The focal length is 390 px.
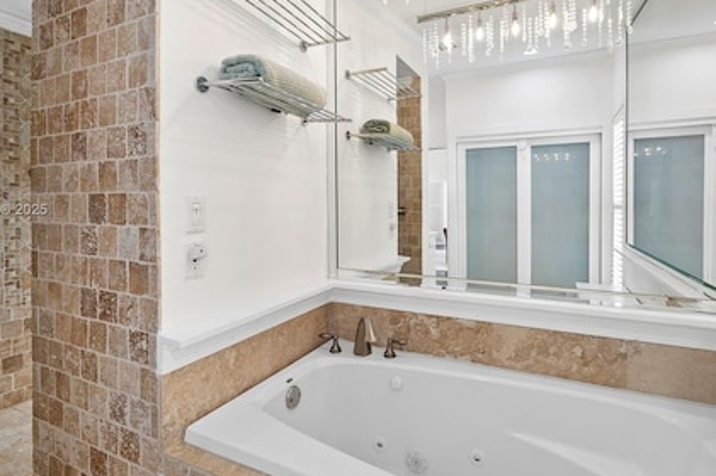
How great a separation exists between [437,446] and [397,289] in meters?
0.65

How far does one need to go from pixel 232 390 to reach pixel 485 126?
1666mm

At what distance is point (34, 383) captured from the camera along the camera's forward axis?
5.18ft

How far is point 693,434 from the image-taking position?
118 centimetres

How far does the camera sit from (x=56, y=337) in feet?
4.89

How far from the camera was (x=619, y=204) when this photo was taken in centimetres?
184

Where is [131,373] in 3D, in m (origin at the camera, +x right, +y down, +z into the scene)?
(-0.71, 0.42, 1.30)

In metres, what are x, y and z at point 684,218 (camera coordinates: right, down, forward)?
(1.46, -0.10, 1.65)

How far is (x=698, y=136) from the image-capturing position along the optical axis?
5.00 ft

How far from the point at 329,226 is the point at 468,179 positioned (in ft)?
2.61

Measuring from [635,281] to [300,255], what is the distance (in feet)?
4.86

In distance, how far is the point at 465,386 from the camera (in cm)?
157

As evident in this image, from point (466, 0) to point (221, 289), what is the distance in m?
1.80

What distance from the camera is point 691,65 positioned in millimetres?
1514

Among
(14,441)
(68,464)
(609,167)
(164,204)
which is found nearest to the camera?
(164,204)

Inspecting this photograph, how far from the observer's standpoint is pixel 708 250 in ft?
4.91

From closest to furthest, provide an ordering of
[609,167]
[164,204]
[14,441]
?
[164,204] → [609,167] → [14,441]

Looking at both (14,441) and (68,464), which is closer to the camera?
(68,464)

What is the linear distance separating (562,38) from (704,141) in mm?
760

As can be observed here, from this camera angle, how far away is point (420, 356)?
175 cm

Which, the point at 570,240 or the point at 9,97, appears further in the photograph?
the point at 9,97

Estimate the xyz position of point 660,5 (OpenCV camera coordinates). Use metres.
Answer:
(1.38, -1.06, 1.61)

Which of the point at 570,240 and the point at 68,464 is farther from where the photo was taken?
the point at 570,240
